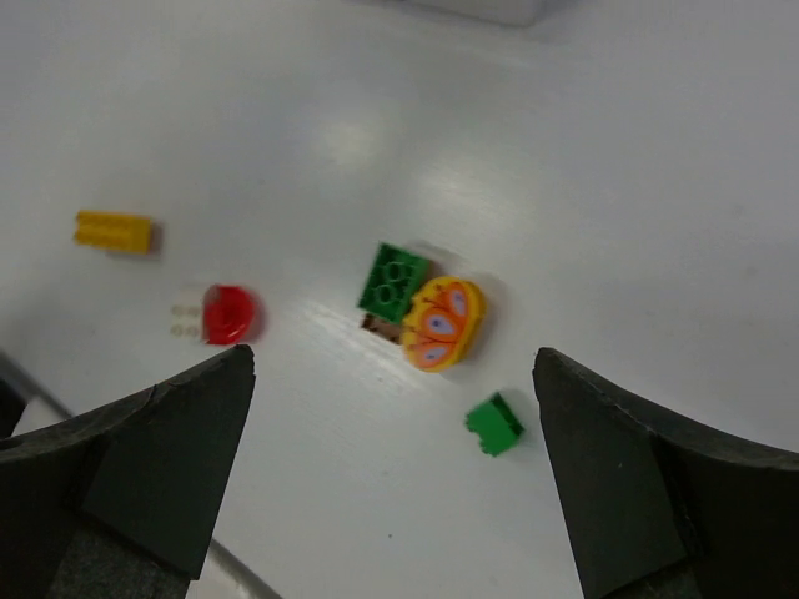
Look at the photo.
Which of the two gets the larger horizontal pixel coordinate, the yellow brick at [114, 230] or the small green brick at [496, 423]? The small green brick.
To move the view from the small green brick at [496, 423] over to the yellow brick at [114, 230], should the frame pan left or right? Left.
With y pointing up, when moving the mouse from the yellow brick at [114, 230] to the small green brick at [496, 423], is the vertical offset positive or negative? Negative.
